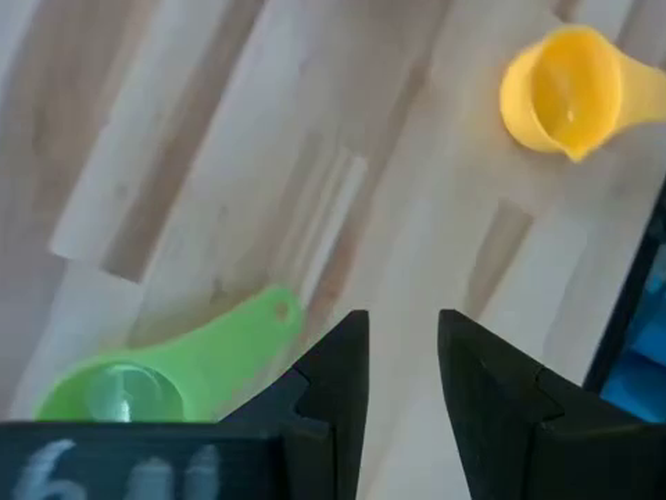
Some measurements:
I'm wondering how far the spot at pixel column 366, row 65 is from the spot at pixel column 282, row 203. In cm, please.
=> 9.4 cm
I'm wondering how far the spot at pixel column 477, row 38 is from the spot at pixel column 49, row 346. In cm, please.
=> 29.9 cm
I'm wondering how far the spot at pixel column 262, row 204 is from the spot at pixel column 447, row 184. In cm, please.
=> 11.7 cm
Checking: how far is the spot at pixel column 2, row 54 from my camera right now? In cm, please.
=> 21.6 cm
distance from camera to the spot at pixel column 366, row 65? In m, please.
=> 0.261 m
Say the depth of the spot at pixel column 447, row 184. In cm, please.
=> 28.3 cm
